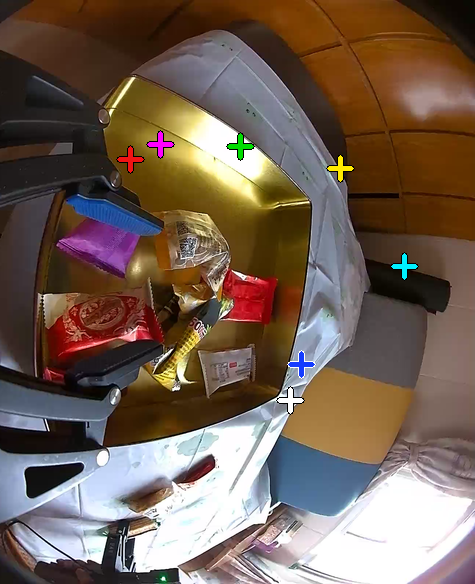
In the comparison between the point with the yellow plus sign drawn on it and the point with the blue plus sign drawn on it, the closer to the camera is the point with the blue plus sign drawn on it.
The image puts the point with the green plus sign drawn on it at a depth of 7.5 inches.
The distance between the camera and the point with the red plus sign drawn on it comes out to 6.3 inches.
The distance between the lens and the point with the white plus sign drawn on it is 15.8 inches.
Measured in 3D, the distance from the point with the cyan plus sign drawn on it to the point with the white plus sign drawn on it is 45.1 inches.
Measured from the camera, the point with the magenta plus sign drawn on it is 6.9 inches away.
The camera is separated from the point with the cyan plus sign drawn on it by 38.4 inches.
